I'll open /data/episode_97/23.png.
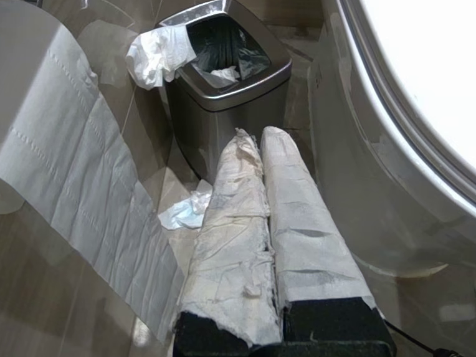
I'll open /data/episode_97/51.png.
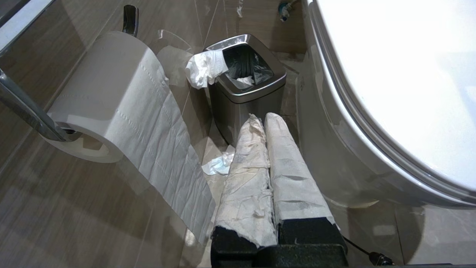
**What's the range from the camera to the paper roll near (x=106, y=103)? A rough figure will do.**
Approximately 0.19 m.

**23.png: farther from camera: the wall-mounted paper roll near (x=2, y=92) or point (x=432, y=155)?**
Point (x=432, y=155) is deeper.

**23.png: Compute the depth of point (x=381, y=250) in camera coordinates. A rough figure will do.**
0.65 m from the camera.

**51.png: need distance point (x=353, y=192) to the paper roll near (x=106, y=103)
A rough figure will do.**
It's about 0.54 m.

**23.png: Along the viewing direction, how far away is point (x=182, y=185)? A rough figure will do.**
Close to 0.90 m.

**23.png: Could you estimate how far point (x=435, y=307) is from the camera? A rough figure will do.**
Roughly 0.70 m from the viewpoint.

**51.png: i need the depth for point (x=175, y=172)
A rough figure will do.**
Approximately 0.32 m.

